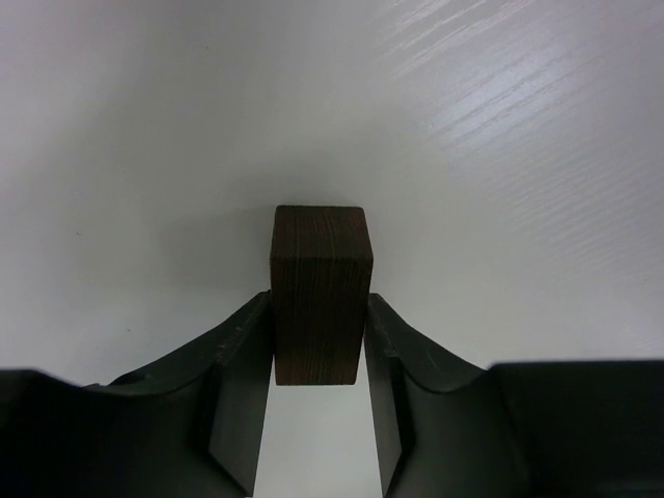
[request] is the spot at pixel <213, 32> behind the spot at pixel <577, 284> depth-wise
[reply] Nope.
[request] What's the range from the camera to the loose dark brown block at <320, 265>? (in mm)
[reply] 114 millimeters.
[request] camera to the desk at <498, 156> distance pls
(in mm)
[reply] 130 millimeters.
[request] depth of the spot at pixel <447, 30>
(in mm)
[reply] 107 millimeters.
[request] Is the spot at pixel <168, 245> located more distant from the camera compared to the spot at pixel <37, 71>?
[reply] Yep.
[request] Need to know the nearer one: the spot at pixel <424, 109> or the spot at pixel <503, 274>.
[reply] The spot at pixel <424, 109>.
